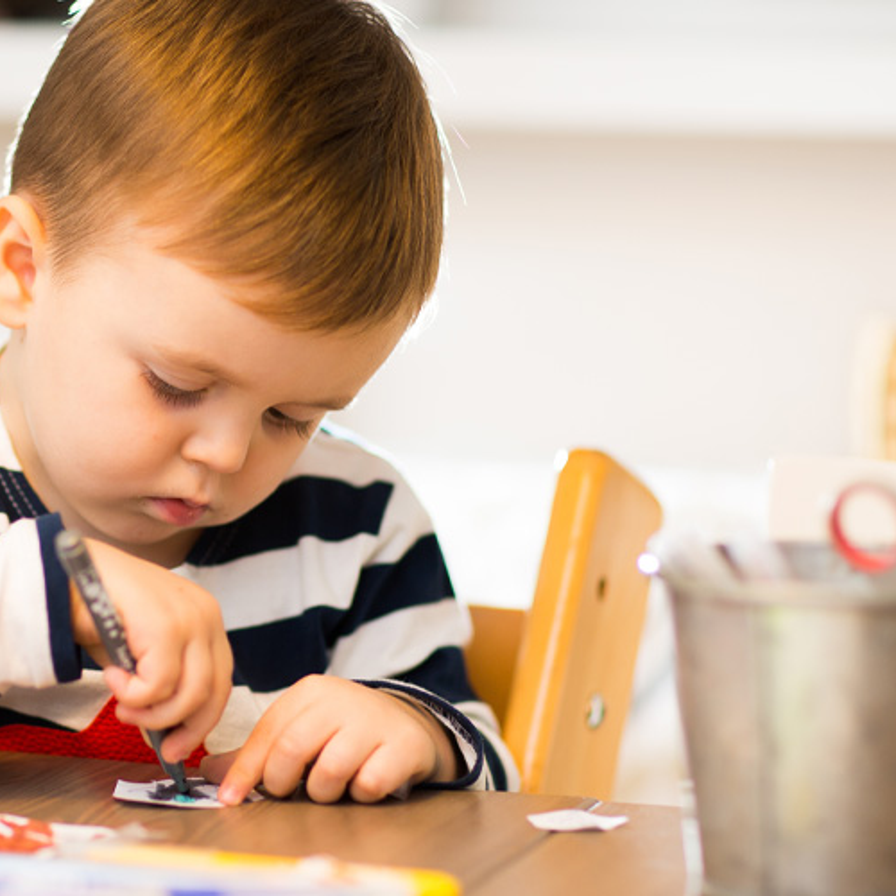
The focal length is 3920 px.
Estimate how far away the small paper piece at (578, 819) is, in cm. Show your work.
Opposite edges: (528, 821), (628, 819)
Actual size ≈ 4.0 cm
Apparent size = √((628 − 528)² + (821 − 819)²) = 100 px
Distance = focal length × actual size / apparent size = 3920 × 4.0 / 100 = 156.8 cm
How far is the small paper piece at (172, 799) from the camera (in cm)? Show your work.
Opposite edges: (112, 794), (218, 794)
Actual size ≈ 4.3 cm
Apparent size = 218 − 112 = 106 px
Distance = focal length × actual size / apparent size = 3920 × 4.3 / 106 = 159.0 cm
